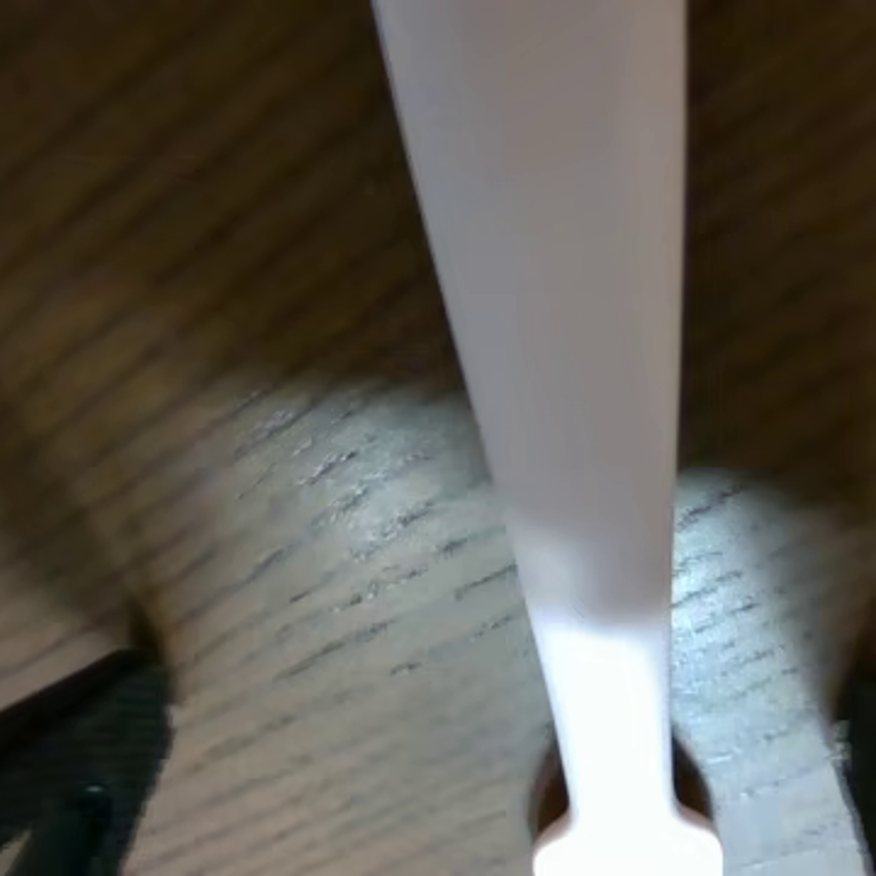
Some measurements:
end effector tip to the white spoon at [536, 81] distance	7.1 centimeters
